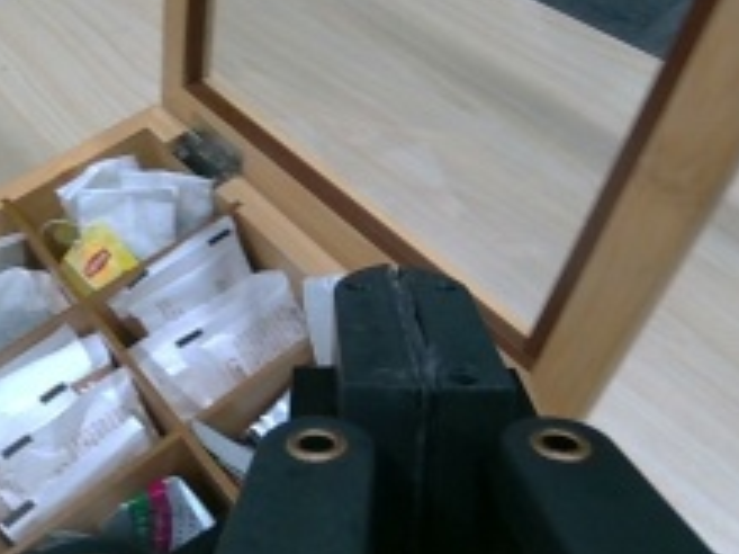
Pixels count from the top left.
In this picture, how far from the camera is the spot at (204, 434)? 225 millimeters
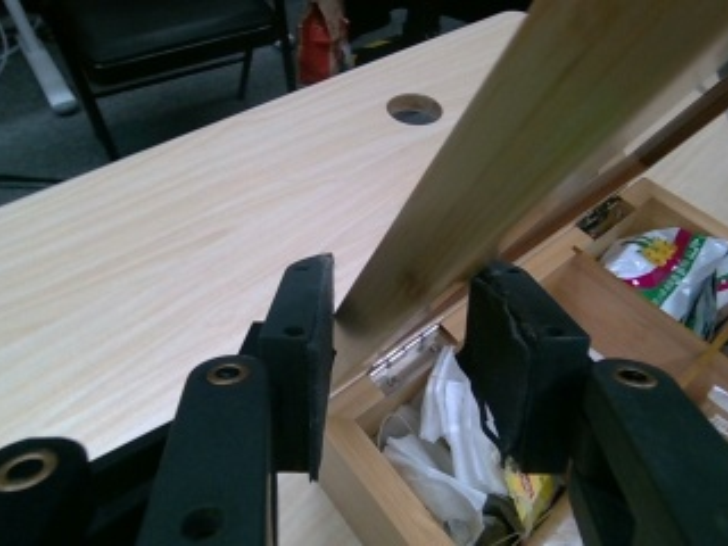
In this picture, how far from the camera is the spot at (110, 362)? 269 millimeters
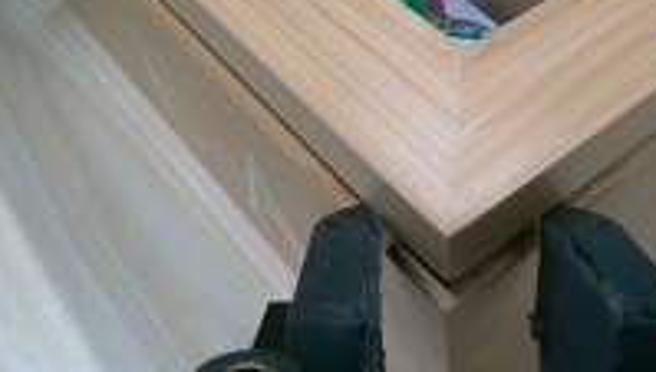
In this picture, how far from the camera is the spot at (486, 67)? 103 millimeters
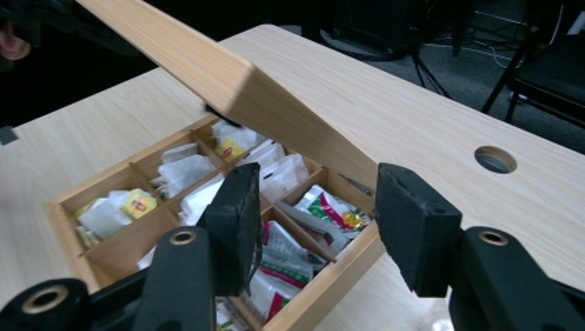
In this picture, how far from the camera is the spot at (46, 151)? 426 millimeters
